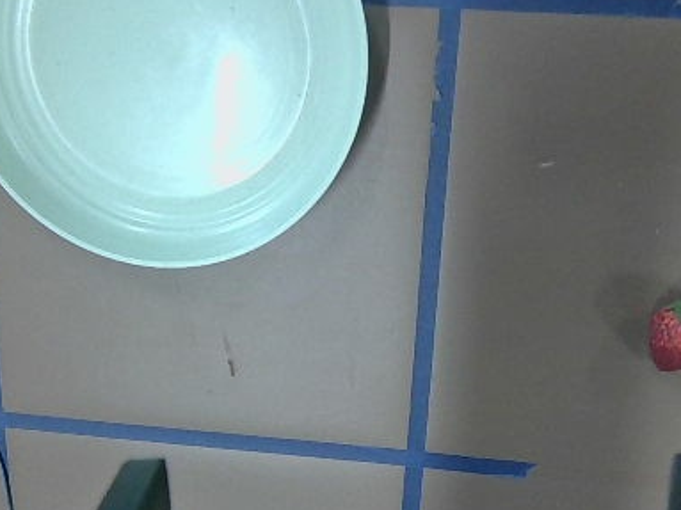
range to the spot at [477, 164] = 39.5 cm
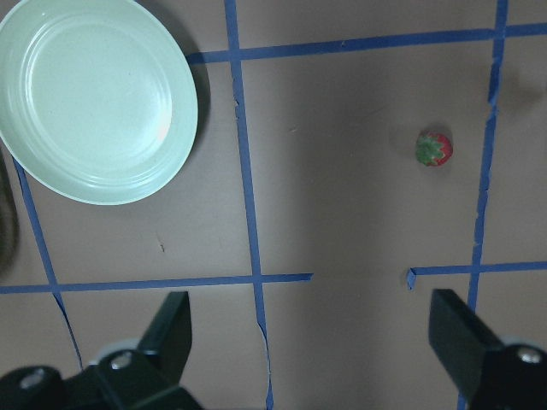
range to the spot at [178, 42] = 36.6 cm
